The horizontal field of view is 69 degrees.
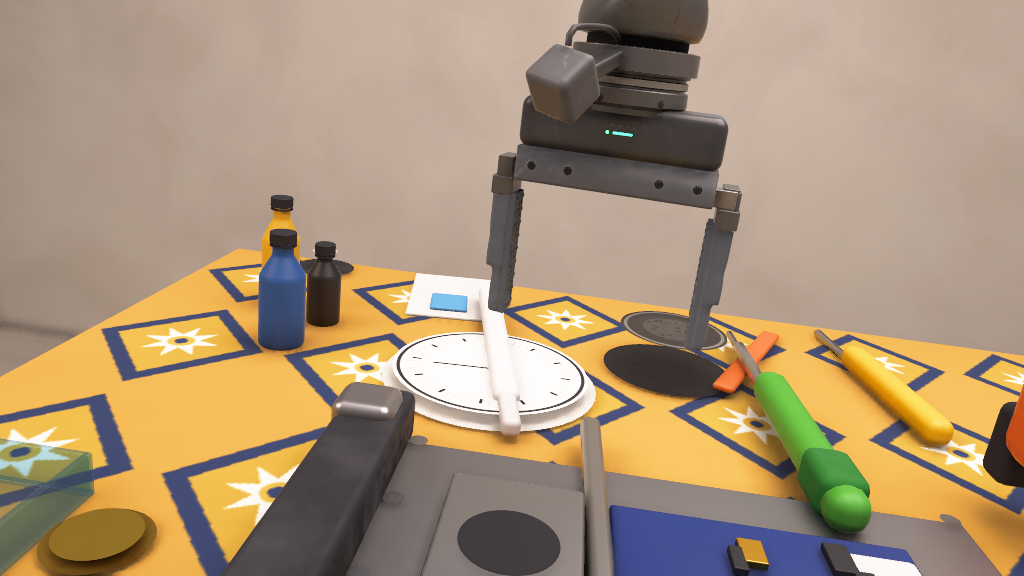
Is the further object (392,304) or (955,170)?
(955,170)

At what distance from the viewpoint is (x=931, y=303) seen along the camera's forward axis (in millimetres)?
2216

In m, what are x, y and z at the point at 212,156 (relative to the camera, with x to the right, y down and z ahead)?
(-0.922, -0.405, 2.300)

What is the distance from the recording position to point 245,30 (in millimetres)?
2180

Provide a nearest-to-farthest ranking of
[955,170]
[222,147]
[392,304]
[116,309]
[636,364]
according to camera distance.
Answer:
[636,364], [392,304], [955,170], [222,147], [116,309]

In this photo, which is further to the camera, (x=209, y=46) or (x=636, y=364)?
(x=209, y=46)

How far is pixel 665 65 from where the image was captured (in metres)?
0.382

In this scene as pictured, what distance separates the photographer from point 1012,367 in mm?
1043

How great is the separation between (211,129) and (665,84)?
2166 mm

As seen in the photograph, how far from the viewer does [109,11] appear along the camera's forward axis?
220.2 cm

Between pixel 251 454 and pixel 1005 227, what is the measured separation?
2242 millimetres

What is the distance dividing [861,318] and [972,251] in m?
0.354

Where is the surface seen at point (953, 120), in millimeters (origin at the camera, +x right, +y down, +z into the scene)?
(1219, -463, 2063)

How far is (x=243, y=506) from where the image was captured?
1.812 feet

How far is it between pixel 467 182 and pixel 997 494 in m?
1.734

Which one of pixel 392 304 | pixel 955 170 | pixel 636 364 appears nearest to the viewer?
pixel 636 364

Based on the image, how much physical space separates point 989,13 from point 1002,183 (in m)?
0.464

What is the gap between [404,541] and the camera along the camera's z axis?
1.662ft

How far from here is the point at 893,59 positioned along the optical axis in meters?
2.033

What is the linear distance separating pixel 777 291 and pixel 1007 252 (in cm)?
64.5

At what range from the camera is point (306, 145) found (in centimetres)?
226.2

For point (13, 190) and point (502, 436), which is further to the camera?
point (13, 190)

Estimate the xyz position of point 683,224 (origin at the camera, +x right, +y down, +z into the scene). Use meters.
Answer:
(0.510, -0.189, 2.220)
